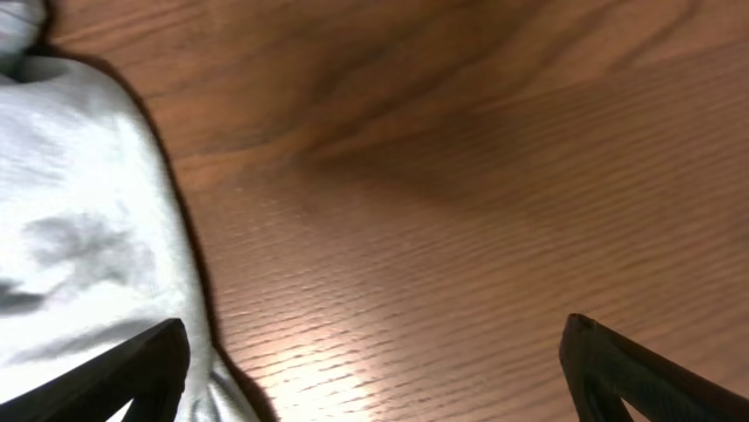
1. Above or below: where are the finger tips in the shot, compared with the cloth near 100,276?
below
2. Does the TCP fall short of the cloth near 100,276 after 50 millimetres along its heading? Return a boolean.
true
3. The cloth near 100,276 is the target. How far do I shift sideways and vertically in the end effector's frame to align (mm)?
left: 128 millimetres, then down: 31 millimetres
